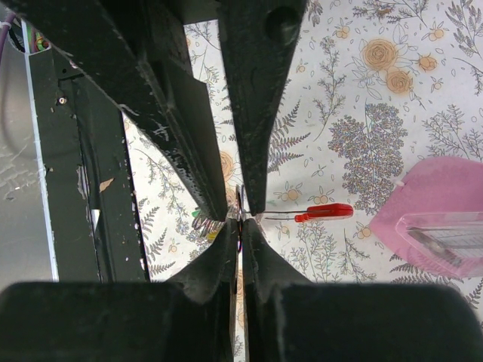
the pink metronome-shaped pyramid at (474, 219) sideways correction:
16 cm right
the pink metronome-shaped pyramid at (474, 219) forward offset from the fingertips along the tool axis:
4 cm
